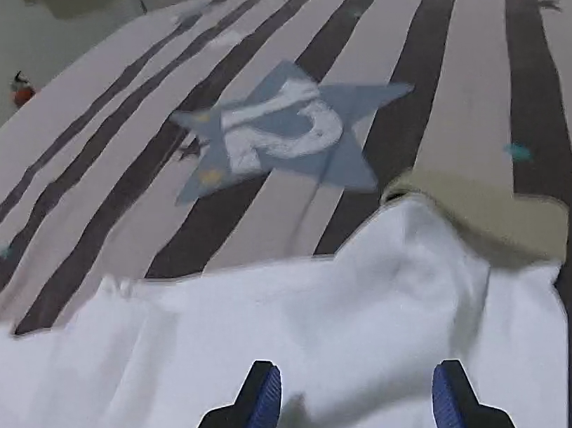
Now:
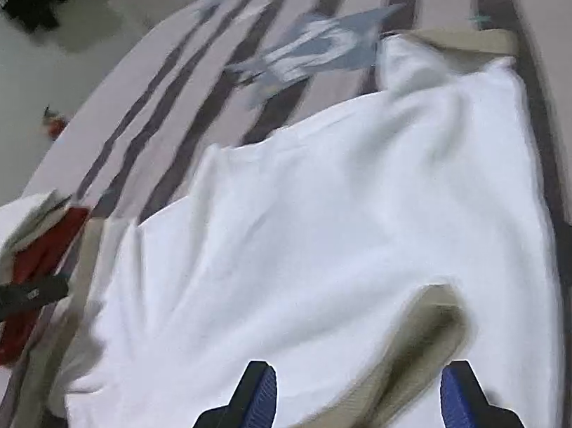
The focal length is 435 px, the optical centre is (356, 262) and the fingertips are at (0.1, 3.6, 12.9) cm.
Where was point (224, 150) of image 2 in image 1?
[123, 287]
